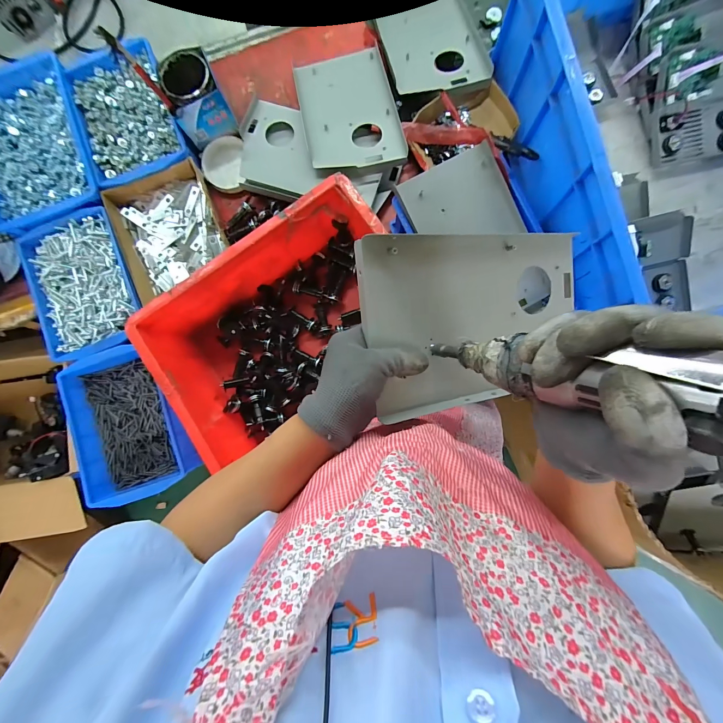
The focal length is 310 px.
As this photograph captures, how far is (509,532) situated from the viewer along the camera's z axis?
0.183 metres

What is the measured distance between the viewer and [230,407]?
0.550 m

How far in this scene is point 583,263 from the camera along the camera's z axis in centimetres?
47.0

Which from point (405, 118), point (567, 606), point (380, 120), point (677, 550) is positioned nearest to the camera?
point (567, 606)

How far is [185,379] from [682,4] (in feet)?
3.274

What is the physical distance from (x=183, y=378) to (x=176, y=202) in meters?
0.352

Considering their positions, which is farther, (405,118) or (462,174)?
(405,118)

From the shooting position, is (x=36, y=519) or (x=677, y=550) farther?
(x=36, y=519)

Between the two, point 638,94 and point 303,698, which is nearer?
point 303,698

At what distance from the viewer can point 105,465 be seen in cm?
58.2

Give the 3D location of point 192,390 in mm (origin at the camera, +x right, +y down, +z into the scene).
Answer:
(-278, 48, 518)

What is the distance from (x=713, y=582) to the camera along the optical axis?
78.3 cm

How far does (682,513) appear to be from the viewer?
0.825m

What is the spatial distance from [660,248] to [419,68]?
0.524 metres

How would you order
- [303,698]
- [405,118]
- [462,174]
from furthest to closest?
[405,118] → [462,174] → [303,698]

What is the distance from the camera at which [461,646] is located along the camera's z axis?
0.135 meters

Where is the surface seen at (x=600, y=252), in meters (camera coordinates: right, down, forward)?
(0.327, -0.150, 0.432)

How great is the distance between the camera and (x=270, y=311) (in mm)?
565

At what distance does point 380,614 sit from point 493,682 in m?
0.049

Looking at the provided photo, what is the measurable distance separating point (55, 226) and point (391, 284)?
2.217ft

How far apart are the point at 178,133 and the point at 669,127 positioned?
0.851 meters

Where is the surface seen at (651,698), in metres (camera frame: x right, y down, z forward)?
(0.119, 0.138, 0.129)

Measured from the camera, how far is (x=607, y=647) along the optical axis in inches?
5.44
